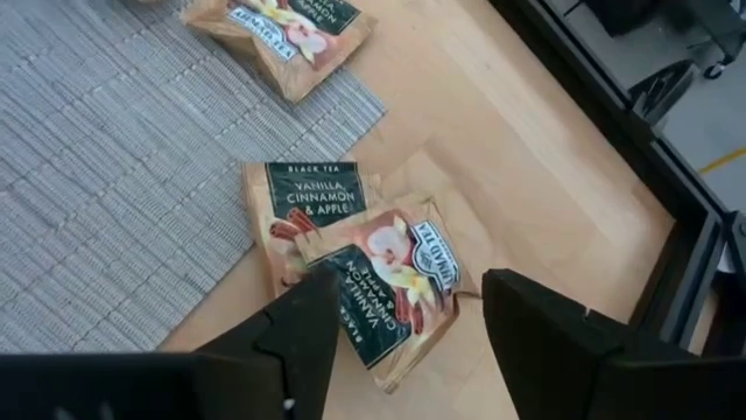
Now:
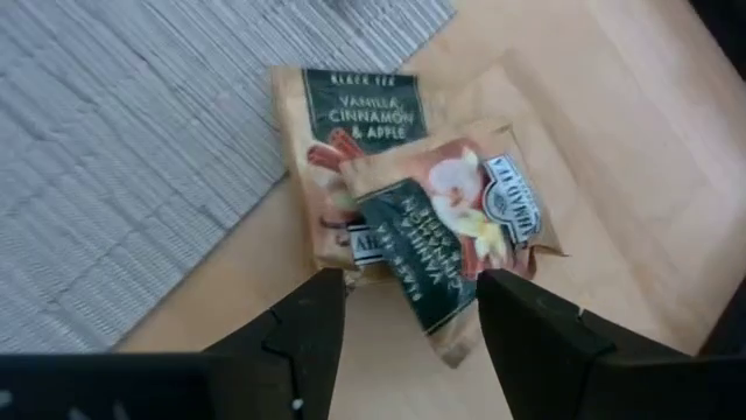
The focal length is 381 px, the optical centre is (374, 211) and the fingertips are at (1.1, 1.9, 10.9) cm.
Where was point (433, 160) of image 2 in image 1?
[370, 228]
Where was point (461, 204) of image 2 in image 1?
[394, 262]
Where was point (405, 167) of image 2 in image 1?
[348, 235]
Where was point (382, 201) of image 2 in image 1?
[331, 263]
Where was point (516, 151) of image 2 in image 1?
[437, 217]
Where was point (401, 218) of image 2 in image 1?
[345, 276]
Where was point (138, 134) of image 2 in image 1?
[132, 219]
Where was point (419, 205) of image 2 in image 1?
[360, 265]
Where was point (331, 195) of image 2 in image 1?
[289, 261]
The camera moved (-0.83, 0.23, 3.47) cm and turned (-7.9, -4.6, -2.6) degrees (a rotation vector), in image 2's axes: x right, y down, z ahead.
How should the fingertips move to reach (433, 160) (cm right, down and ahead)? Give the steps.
Match in image 1: (370, 228)
Lens distortion: small
Corrected for the turn = (370, 228) rotated by (7.9, 4.6, 2.6) degrees = (401, 176)
Disparity in x = 401 - 433 = -32 px
Pixels from centre = 401 - 374 = 27 px
Depth = (focal length × move right - pixels from centre × move ahead) / disparity = (381 × (-0.83) - 27 × 3.47) / (-32) = (-316.23 - 93.69) / (-32) = -409.92 / (-32) = 12.8 cm
Right of the camera = (x - centre x) × depth / focal length = (433 - 374) × 12.8 / 381 = 2.0 cm
Down from the camera = (y - centre y) × depth / focal length = (160 - 211) × 12.8 / 381 = -1.7 cm
Offset = (right, down, depth) - fingertips = (2.0, -1.7, 12.8) - (1.1, 1.9, 10.9) = (0.9, -3.6, 1.9) cm
If I closed now, would that point be between the fingertips? no
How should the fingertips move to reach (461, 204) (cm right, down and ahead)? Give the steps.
Match in image 1: (394, 262)
Lens distortion: small
Corrected for the turn = (394, 262) rotated by (7.9, 4.6, 2.6) degrees = (423, 211)
Disparity in x = 423 - 461 = -38 px
Pixels from centre = 423 - 374 = 49 px
Depth = (focal length × move right - pixels from centre × move ahead) / disparity = (381 × (-0.83) - 49 × 3.47) / (-38) = (-316.23 - 170.03) / (-38) = -486.26 / (-38) = 12.8 cm
Right of the camera = (x - centre x) × depth / focal length = (461 - 374) × 12.8 / 381 = 2.9 cm
Down from the camera = (y - centre y) × depth / focal length = (204 - 211) × 12.8 / 381 = -0.2 cm
Offset = (right, down, depth) - fingertips = (2.9, -0.2, 12.8) - (1.1, 1.9, 10.9) = (1.8, -2.1, 1.9) cm
If I closed now, would that point be between the fingertips? no
